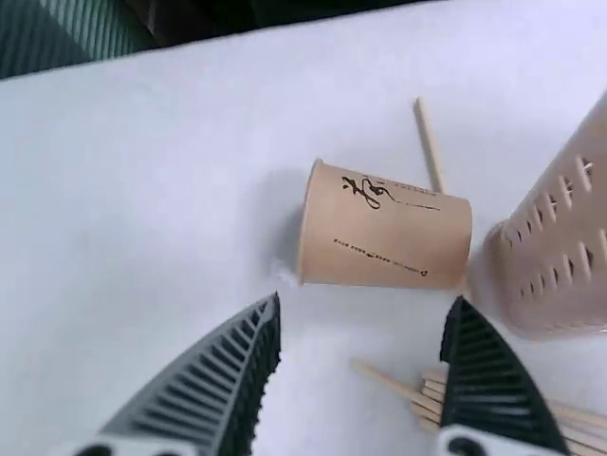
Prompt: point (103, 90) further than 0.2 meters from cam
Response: Yes

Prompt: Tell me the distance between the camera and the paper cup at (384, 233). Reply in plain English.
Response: It's about 0.203 meters away.

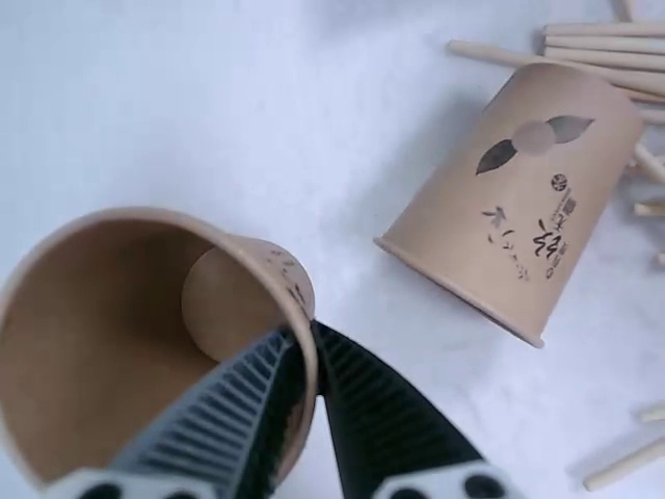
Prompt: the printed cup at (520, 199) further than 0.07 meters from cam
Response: Yes

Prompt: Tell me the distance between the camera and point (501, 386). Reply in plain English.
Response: It's about 0.206 meters away.

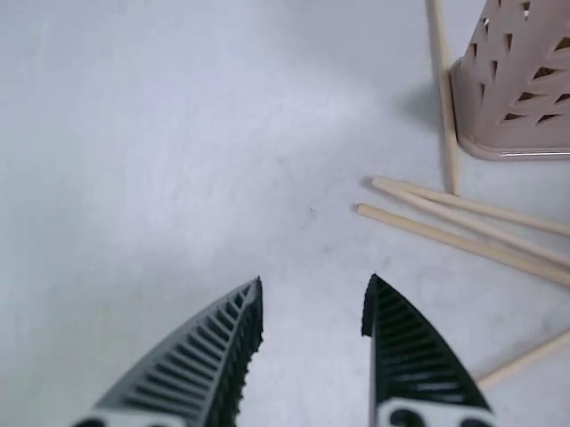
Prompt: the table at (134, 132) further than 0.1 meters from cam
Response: Yes

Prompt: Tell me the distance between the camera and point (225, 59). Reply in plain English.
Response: It's about 0.218 meters away.

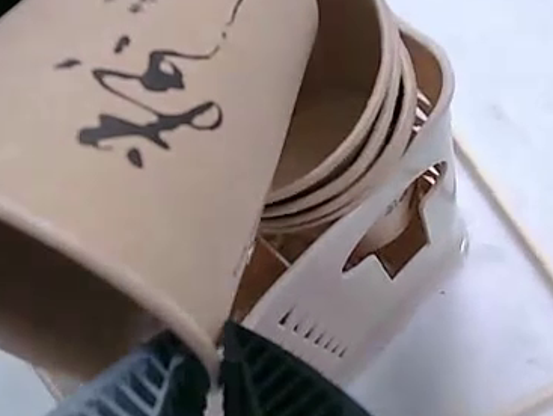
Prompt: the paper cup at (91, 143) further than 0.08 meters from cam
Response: Yes

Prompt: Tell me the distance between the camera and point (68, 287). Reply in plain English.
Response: It's about 0.162 meters away.

